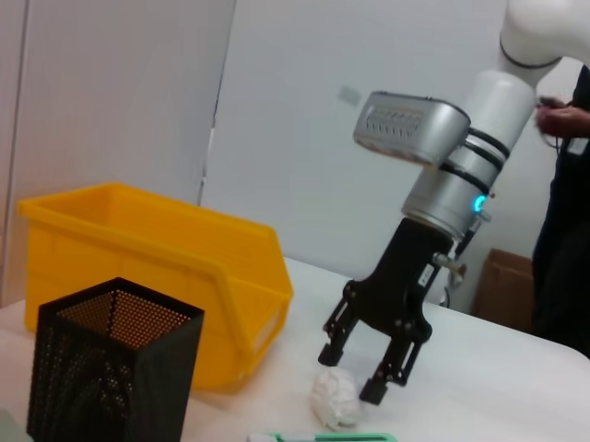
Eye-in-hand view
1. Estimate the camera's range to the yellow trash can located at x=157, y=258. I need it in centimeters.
~44.0 centimeters
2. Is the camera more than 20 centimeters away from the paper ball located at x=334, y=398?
Yes
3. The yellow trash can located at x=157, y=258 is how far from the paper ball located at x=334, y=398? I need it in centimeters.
~18.1 centimeters
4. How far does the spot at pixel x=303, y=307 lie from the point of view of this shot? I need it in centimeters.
~69.9 centimeters
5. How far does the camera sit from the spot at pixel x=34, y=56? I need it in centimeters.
~48.3 centimeters
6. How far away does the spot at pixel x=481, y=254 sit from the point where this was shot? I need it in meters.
~2.804 meters
